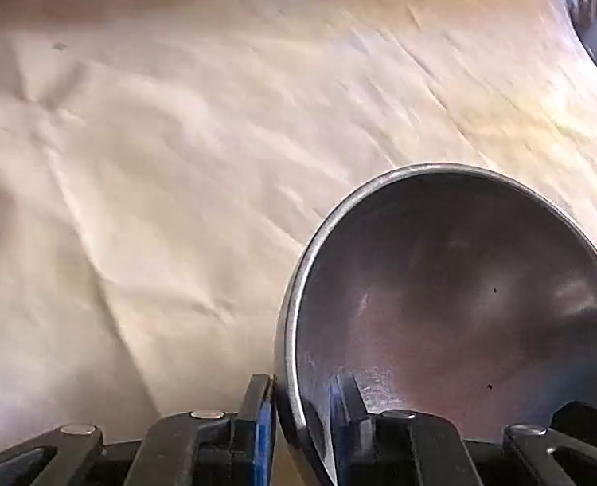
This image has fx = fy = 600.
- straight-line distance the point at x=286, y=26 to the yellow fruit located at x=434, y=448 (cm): not visible
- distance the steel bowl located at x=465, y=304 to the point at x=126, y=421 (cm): 13
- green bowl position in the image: not in the image
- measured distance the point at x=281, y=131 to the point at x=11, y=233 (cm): 15
